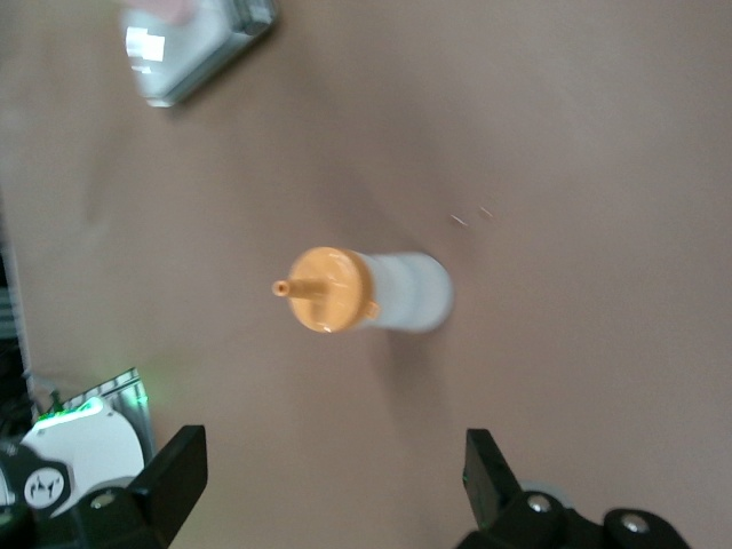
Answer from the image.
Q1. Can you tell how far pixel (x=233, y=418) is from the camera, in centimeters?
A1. Close to 50.6 cm.

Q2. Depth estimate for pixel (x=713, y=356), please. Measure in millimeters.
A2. Depth: 306 mm.

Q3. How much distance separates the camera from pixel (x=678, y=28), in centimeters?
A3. About 32.1 cm.

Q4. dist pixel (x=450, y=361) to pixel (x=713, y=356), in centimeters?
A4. approx 19.0 cm

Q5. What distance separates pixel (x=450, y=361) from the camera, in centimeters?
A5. Its depth is about 39.2 cm.

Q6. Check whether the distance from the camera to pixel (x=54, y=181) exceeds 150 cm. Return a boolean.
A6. False

